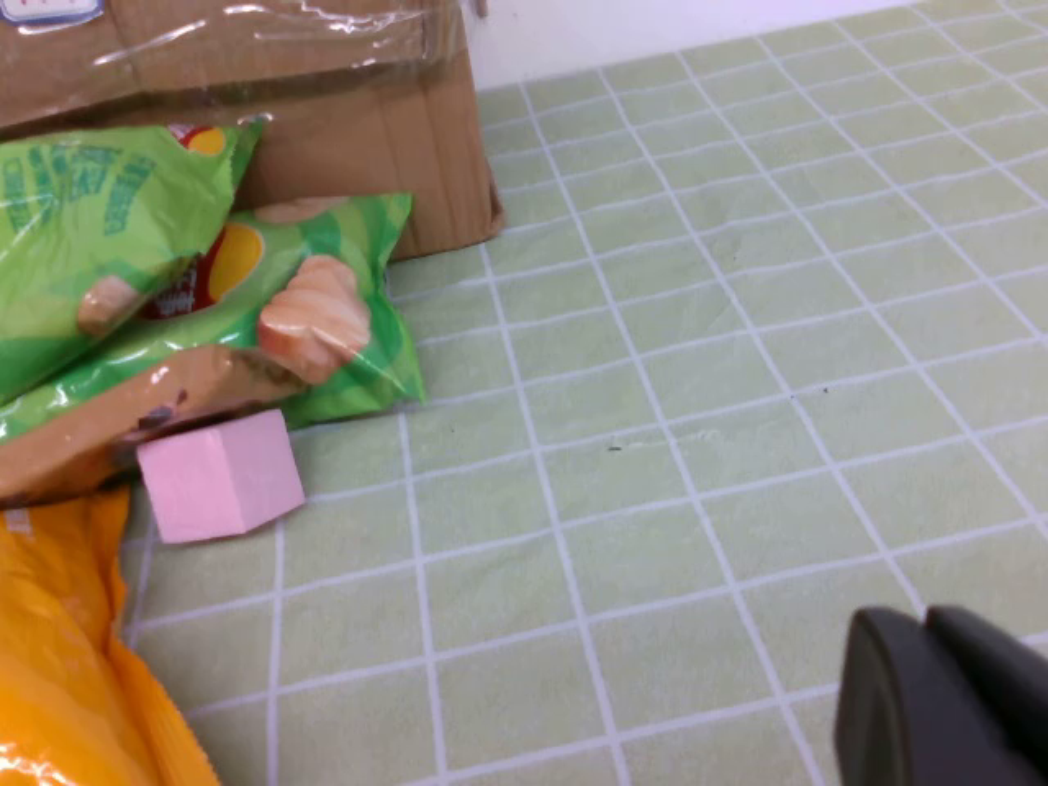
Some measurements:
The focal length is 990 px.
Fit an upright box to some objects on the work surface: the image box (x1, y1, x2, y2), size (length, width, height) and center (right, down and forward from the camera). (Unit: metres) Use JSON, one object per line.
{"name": "pink cube", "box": [138, 409, 305, 544], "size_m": [0.051, 0.030, 0.048], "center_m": [-0.099, 0.035, 0.339]}

